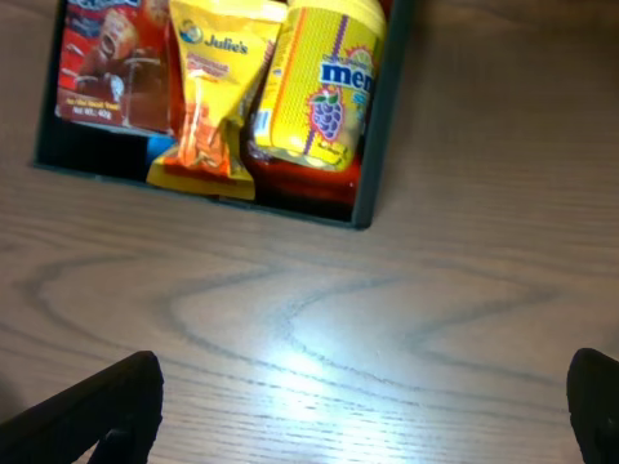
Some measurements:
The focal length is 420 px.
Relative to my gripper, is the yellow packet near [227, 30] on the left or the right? left
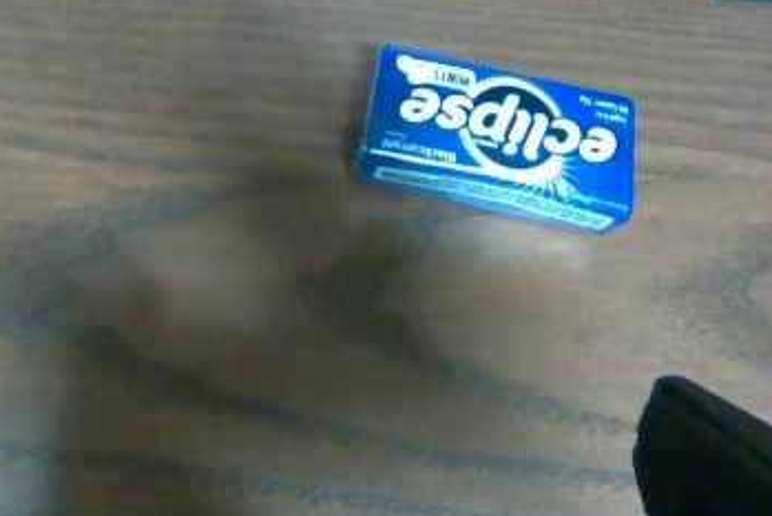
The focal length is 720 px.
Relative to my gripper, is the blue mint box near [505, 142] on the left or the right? right
